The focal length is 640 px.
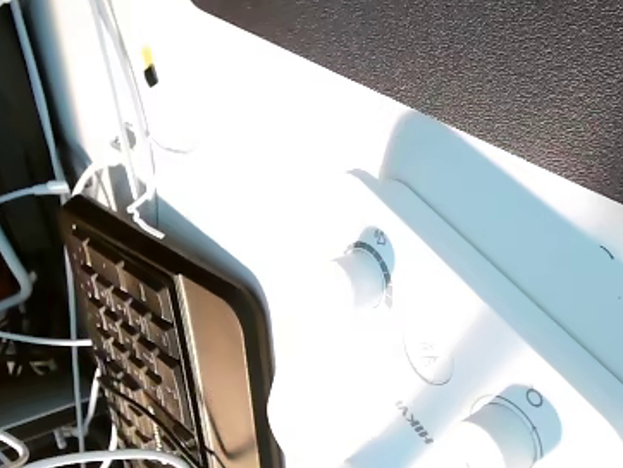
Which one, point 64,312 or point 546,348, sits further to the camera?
point 64,312

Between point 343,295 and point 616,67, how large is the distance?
5.8 centimetres

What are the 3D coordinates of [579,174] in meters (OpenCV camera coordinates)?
(0.038, -0.008, 0.090)

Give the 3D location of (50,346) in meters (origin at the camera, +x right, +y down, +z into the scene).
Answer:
(-0.145, 0.064, 0.371)

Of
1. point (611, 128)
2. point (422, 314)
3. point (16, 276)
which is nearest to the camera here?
point (611, 128)

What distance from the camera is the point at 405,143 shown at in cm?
12.3

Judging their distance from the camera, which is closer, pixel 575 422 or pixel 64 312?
pixel 575 422

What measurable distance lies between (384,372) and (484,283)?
0.105 feet

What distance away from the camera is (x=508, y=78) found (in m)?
0.097

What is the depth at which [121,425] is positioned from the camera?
0.959ft

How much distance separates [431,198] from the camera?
0.120 m

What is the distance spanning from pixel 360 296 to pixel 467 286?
0.022 meters

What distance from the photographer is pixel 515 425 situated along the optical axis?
0.097m

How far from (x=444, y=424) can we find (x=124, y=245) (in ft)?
0.485

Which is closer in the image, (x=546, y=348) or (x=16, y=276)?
(x=546, y=348)

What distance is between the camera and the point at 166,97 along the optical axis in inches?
8.07

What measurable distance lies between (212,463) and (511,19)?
7.26 inches

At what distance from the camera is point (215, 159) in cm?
19.0

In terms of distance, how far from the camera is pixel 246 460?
20.3cm

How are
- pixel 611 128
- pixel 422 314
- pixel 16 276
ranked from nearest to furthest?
pixel 611 128 → pixel 422 314 → pixel 16 276

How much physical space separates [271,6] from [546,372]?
97 millimetres

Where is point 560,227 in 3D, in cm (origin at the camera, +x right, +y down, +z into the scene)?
(3.8, -0.1, 9.7)

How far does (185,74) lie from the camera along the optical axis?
191 mm
